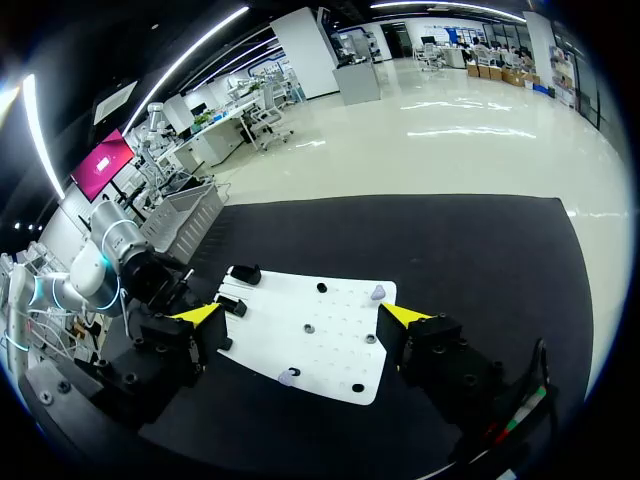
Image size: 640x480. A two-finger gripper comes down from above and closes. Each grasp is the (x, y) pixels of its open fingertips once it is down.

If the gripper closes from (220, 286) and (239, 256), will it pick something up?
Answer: No

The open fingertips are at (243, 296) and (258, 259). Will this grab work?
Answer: Yes

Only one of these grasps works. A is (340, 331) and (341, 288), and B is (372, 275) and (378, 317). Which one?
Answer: B

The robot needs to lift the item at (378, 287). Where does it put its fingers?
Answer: [[375, 284], [381, 307]]

